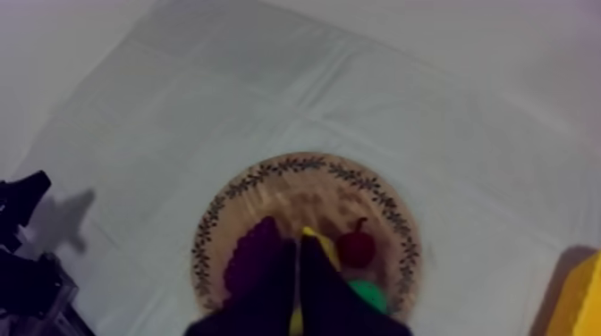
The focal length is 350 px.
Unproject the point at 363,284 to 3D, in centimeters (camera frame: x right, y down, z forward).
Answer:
(6.1, 13.2, 37.9)

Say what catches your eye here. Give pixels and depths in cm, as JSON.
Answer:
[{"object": "board", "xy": [268, 179], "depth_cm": 48.3}]

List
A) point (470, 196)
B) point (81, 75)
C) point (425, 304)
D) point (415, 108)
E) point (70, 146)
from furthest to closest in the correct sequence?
point (81, 75) → point (70, 146) → point (415, 108) → point (470, 196) → point (425, 304)

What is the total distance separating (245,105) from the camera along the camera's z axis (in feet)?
1.809

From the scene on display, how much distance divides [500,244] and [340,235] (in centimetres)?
22.5

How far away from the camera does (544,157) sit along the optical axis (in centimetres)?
46.2

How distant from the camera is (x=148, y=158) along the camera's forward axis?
0.530 metres

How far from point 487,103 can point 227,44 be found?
47.7 centimetres

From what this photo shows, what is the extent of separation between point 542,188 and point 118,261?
657 mm

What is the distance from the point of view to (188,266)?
451mm

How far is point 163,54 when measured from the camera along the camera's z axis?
2.063 ft

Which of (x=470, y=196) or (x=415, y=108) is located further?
(x=415, y=108)

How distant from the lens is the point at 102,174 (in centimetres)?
52.8

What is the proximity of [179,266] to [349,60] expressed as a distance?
1.392 feet

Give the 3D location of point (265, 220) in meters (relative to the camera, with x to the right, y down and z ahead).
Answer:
(-0.057, 0.065, 0.439)

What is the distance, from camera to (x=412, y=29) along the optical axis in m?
0.582

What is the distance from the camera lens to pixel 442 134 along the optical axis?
1.625 ft

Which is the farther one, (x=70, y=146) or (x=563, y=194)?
(x=70, y=146)
